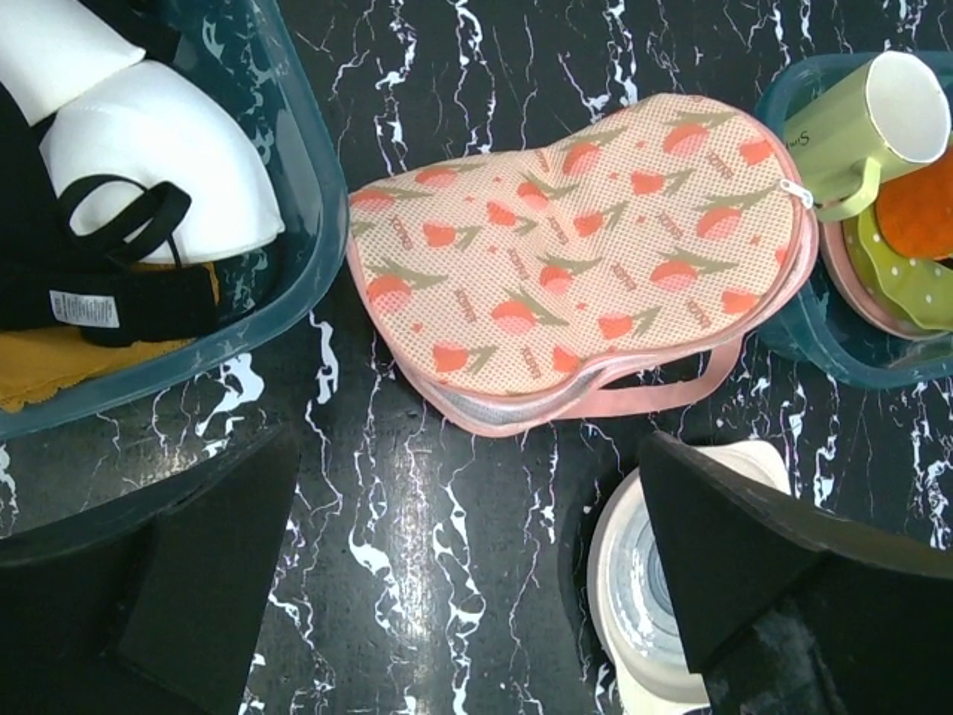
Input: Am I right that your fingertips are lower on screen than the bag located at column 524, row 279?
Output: Yes.
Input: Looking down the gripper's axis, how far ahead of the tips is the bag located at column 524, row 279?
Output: Something like 20.4cm.
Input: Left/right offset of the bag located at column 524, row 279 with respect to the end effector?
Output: Around 3.0cm to the right.
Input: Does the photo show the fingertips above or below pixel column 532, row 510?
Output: In the photo, the fingertips are above pixel column 532, row 510.
